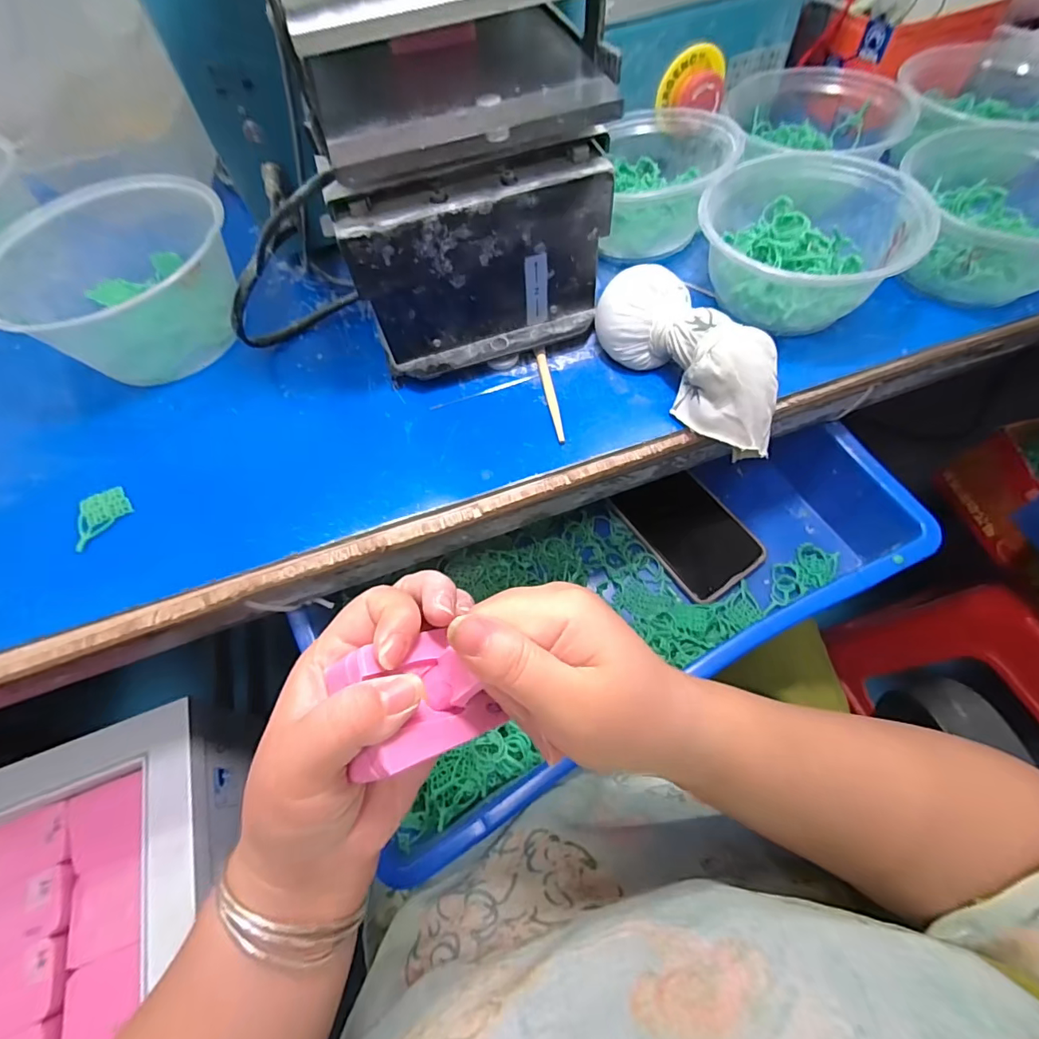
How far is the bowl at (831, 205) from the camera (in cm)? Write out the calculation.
Edge pixels: (698, 221), (940, 221)
Real span ~ 16.7 cm
Apparent span = 940 - 698 = 242 px
Focal length ~ 480 px
Distance = focal length * real span / apparent span = 480 * 16.7 / 242 = 33.1 cm
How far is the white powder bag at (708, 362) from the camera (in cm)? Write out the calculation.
Edge pixels: (600, 296), (774, 412)
Real span ~ 13.3 cm
Apparent span = sqrt((774 - 600)**2 + (412 - 296)**2) = 209 px
Distance = focal length * real span / apparent span = 480 * 13.3 / 209 = 30.5 cm
